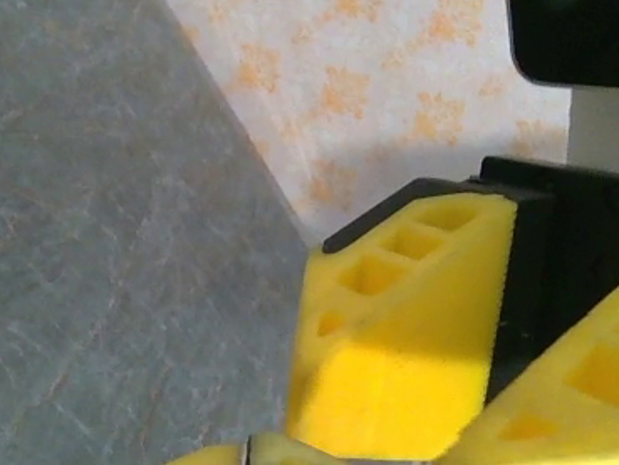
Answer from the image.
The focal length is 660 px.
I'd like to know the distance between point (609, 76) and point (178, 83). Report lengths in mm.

483 mm.

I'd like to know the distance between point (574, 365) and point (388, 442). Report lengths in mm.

39 mm.

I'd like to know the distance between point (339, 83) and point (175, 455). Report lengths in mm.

434 mm.

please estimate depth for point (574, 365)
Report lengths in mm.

93 mm.

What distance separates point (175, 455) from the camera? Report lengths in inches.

13.1 in.

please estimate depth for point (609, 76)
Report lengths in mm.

135 mm.

